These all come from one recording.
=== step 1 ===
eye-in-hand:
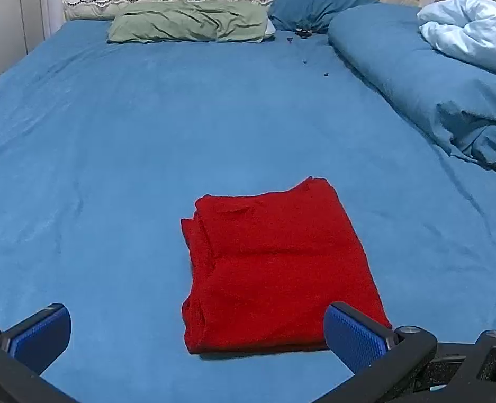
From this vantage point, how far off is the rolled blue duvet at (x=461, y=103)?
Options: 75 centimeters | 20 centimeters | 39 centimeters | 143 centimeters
75 centimeters
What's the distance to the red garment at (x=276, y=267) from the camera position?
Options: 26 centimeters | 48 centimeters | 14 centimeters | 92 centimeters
48 centimeters
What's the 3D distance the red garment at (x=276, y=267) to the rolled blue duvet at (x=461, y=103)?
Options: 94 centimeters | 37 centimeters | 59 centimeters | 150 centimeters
59 centimeters
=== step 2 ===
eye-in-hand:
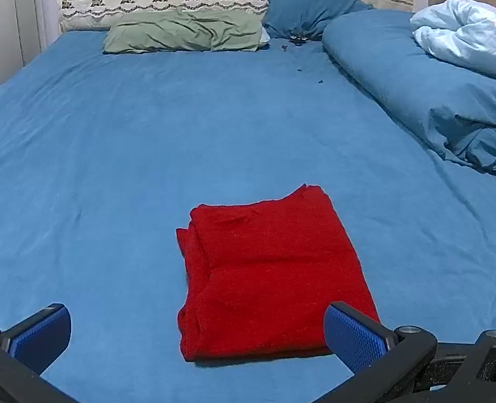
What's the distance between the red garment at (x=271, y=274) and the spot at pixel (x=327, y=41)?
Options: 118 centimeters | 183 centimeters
118 centimeters
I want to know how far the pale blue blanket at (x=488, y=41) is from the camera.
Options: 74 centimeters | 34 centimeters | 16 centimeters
74 centimeters
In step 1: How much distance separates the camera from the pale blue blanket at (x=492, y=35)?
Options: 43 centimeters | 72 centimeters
72 centimeters
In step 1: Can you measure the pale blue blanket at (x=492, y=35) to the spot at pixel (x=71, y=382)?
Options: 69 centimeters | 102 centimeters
102 centimeters
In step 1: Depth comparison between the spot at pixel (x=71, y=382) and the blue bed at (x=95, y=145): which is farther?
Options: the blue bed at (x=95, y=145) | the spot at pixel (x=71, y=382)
the blue bed at (x=95, y=145)
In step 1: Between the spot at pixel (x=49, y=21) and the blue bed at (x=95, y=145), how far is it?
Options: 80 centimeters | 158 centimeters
158 centimeters
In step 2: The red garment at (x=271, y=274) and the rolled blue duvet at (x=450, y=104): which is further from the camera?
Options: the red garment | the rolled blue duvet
the rolled blue duvet
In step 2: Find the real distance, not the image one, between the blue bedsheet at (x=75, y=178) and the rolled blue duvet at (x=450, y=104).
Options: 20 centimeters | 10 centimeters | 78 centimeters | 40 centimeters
78 centimeters
